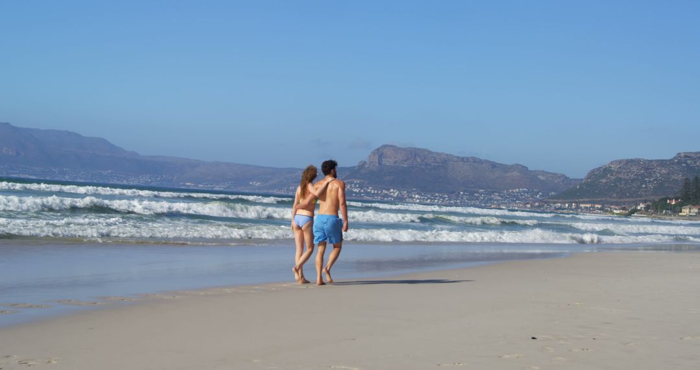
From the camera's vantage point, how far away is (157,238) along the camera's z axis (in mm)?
15266

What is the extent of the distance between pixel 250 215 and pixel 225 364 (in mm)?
26424

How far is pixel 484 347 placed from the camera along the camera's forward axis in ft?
15.4

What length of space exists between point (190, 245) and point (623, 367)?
11.2m

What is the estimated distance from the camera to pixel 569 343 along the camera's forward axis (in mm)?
4844

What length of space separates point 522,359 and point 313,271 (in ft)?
21.0

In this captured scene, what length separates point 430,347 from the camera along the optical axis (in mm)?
4660

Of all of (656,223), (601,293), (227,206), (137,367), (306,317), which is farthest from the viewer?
(656,223)

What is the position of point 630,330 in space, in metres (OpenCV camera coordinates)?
(2.29, 1.18, 5.43)

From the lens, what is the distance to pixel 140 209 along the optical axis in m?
23.3

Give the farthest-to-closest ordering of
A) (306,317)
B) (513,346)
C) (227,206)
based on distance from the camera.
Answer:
(227,206)
(306,317)
(513,346)

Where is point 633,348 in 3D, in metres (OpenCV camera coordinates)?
(1.99, 1.15, 4.69)

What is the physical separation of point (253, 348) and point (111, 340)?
1044 mm

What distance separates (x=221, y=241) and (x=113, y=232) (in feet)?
8.10

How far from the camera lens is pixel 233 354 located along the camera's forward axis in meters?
4.34

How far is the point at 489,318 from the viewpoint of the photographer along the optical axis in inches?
237

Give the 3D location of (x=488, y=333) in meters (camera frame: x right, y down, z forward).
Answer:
(1.08, 1.16, 5.21)

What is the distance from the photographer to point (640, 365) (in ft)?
13.7

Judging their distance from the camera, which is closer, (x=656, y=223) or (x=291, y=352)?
(x=291, y=352)

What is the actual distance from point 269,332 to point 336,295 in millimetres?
2391

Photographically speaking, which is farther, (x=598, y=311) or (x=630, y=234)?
(x=630, y=234)

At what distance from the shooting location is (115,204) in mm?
23422

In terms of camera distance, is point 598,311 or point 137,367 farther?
point 598,311
